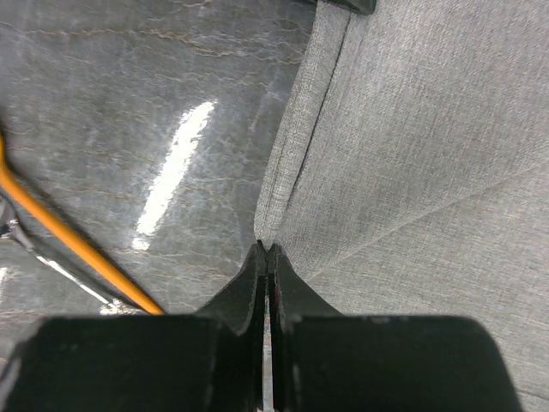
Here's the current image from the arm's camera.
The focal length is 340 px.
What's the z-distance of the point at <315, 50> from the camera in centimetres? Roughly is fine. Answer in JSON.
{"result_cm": 16}

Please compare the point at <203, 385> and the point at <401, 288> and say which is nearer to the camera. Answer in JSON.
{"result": "point at <203, 385>"}

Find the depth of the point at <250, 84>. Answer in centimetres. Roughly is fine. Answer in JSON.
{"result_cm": 17}

